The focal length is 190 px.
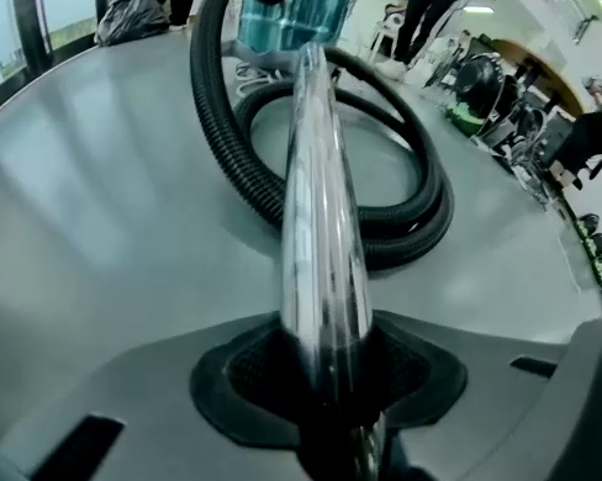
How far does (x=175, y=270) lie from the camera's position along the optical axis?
18.3 cm

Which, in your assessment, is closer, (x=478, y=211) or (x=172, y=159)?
(x=172, y=159)

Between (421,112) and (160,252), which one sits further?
(421,112)

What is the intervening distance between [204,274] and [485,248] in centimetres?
49.1

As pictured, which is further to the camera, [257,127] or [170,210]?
[257,127]

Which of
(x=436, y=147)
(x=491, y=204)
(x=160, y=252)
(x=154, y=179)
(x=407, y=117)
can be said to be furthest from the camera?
(x=436, y=147)

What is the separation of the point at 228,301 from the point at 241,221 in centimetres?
9.4

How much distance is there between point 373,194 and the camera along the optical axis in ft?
0.942

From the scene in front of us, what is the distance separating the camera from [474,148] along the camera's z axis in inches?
23.51

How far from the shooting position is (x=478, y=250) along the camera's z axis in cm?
27.4

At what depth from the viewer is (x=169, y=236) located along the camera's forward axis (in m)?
0.197

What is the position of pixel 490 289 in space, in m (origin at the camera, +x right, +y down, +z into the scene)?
(0.336, 0.100, 0.236)

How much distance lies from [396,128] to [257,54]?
1.315ft

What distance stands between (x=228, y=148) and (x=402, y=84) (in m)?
1.465

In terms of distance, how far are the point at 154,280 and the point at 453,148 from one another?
870 mm

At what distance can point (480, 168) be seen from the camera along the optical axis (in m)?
0.490

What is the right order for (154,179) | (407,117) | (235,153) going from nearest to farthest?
(235,153), (154,179), (407,117)

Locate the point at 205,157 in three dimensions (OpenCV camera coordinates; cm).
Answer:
(-15.2, -12.6, 26.1)

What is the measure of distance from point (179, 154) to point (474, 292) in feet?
1.728

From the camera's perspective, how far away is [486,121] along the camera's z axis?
0.513 m

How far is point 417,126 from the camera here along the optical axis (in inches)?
11.96

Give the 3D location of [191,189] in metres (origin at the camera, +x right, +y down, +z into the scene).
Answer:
(-0.149, -0.066, 0.231)

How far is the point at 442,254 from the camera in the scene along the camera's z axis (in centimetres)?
25.3
